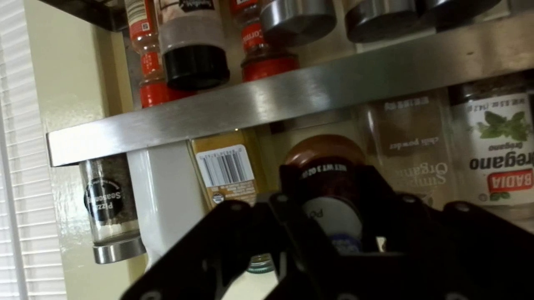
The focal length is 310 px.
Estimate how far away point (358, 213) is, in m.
0.136
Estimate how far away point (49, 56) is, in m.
0.302
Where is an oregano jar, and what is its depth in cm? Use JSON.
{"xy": [496, 150], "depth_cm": 16.1}
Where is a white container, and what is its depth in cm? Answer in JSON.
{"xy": [164, 196], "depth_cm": 20.5}
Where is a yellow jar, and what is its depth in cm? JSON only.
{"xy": [227, 166], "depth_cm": 19.2}
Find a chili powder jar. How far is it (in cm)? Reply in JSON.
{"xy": [413, 154], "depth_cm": 15.7}
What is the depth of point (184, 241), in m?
0.099
